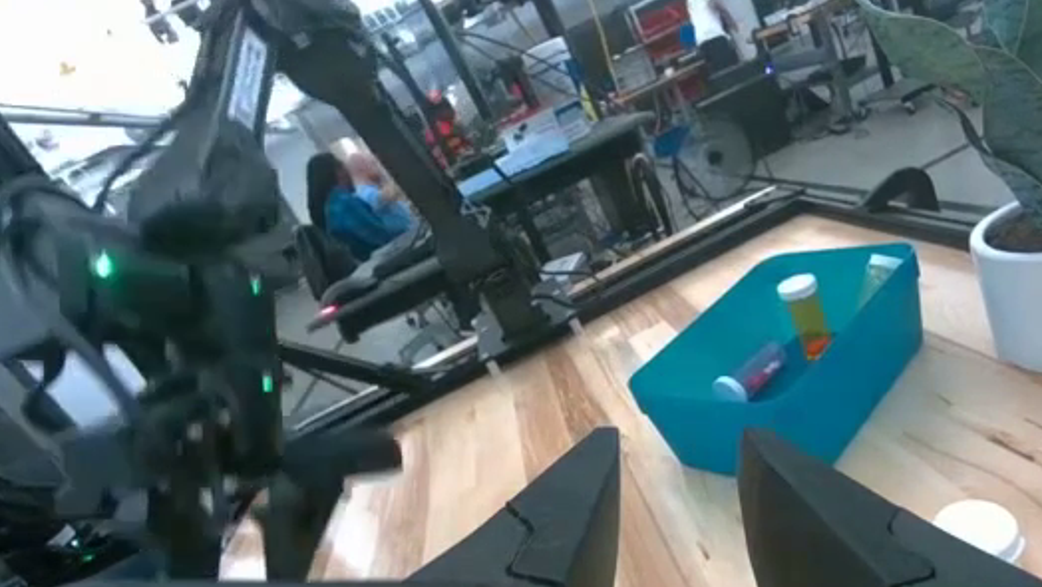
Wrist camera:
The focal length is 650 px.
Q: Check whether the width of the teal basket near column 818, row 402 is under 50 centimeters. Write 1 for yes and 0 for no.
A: 1
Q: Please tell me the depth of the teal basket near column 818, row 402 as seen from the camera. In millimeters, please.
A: I'd estimate 350 millimeters.
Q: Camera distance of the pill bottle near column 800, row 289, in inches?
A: Estimated at 17.0 inches.
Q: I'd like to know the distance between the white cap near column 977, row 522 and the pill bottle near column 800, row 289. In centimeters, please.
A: They're about 22.9 centimeters apart.
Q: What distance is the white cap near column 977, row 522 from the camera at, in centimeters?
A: It's about 22.4 centimeters away.
